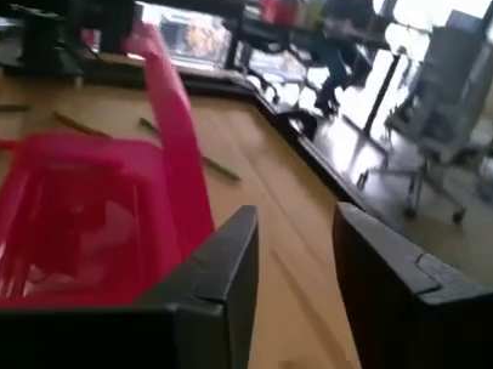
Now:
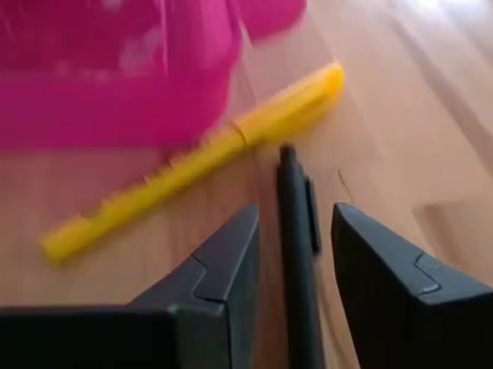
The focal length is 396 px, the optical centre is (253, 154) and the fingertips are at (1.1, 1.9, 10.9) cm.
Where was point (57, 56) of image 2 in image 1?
[71, 277]
